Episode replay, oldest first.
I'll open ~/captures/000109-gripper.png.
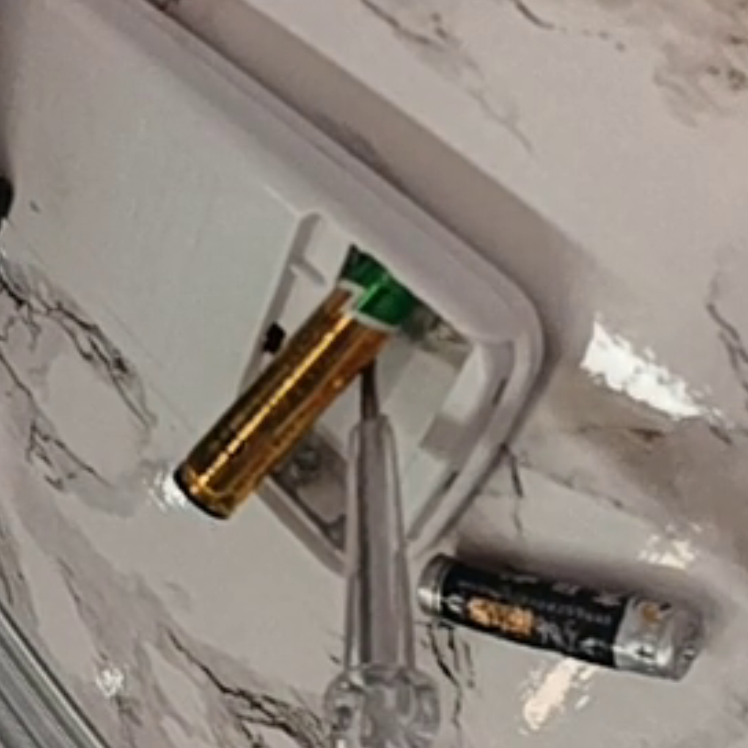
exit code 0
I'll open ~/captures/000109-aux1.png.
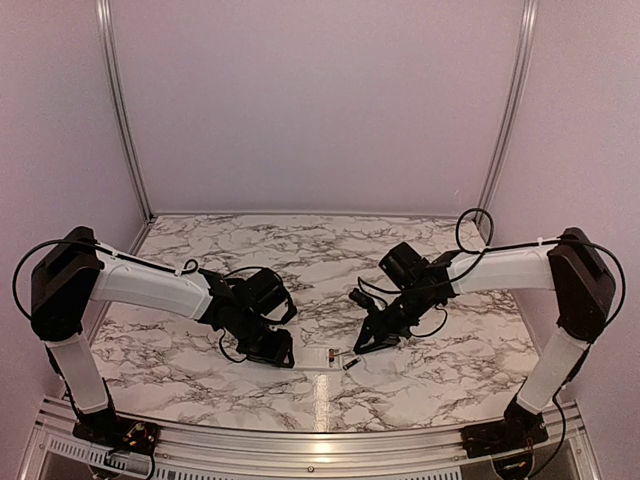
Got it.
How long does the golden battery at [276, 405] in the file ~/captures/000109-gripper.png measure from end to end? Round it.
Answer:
4 centimeters
